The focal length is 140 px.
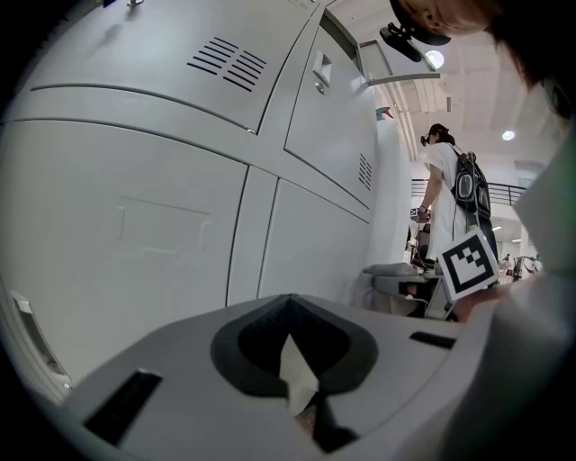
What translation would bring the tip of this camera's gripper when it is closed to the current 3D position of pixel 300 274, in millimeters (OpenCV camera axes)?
(5, -2, 49)

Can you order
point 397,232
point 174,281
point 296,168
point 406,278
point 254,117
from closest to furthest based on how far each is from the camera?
point 174,281 < point 254,117 < point 296,168 < point 406,278 < point 397,232

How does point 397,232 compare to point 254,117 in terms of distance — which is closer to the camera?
point 254,117

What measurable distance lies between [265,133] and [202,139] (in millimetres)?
55

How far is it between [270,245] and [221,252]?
45 millimetres

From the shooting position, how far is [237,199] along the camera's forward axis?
102 mm

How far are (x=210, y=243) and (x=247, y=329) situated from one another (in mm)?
65

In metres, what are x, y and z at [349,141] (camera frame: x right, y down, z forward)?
(0.107, -0.158, 0.203)

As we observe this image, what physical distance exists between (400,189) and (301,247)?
0.36 meters

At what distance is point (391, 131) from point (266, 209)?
18.51 inches

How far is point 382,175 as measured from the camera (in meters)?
0.32

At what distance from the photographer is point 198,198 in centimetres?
8.3

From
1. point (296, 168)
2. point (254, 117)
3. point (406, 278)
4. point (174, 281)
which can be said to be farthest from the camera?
point (406, 278)

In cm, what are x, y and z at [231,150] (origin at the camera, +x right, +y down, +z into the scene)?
(-4.5, -6.3, 9.2)

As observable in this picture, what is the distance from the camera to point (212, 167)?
0.282 feet

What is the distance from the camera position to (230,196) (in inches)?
3.87

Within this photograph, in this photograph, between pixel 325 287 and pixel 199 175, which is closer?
pixel 199 175

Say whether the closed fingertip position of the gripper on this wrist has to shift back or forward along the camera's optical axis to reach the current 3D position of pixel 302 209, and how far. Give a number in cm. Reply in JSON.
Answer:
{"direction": "forward", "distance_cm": 3.8}

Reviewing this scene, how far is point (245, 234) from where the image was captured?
0.361 ft

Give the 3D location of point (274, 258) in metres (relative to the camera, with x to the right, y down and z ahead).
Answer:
(-0.015, 0.027, 0.132)

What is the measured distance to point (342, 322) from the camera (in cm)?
6.3

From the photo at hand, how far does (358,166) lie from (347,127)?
75mm

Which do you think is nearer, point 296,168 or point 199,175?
point 199,175

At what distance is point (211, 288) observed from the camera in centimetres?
9.6

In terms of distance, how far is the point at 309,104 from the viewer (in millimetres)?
135

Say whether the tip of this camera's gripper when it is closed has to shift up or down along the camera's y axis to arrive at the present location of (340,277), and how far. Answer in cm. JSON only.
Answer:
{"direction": "down", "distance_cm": 3.1}

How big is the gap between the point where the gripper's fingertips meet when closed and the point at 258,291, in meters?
0.04
